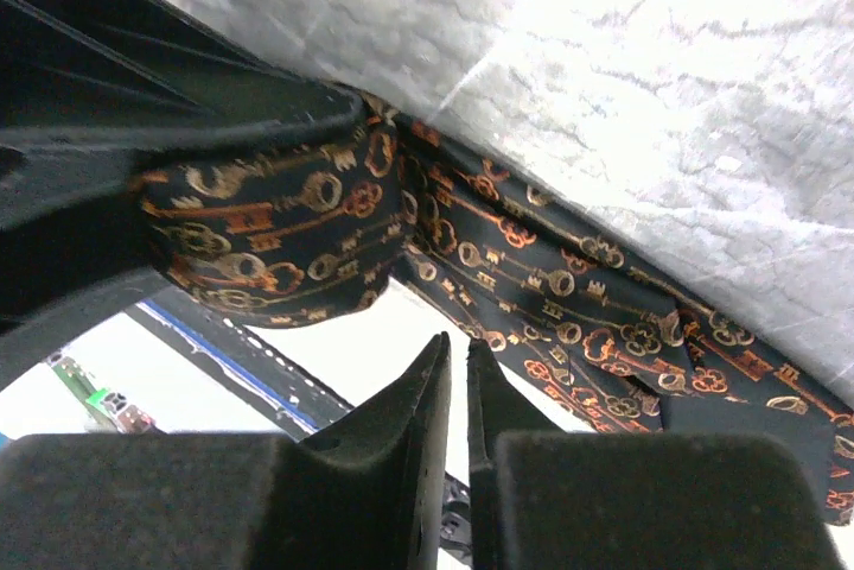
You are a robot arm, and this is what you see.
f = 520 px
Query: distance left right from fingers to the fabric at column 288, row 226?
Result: left: 4 centimetres
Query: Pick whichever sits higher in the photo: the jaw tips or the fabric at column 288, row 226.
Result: the fabric at column 288, row 226
